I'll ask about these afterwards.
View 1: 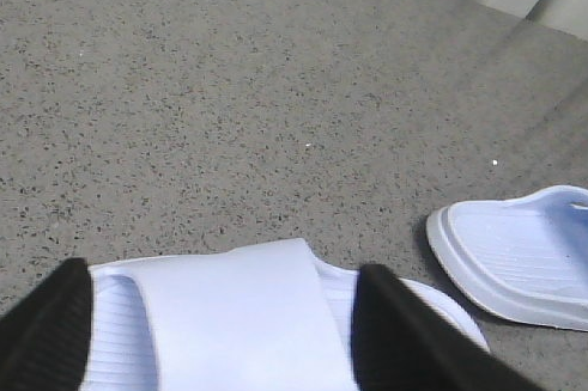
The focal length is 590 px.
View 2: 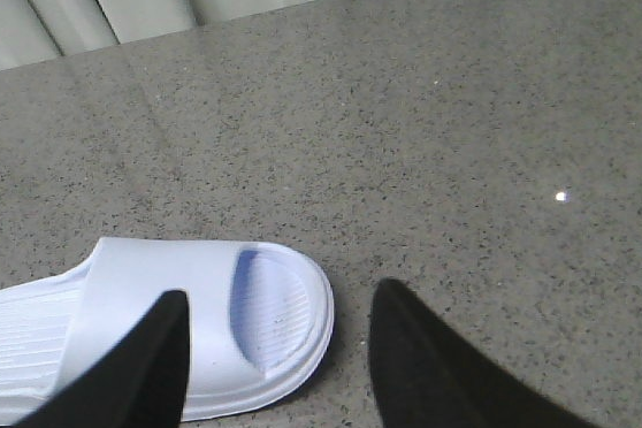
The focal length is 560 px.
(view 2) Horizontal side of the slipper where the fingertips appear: right
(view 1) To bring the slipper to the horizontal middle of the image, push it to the left.
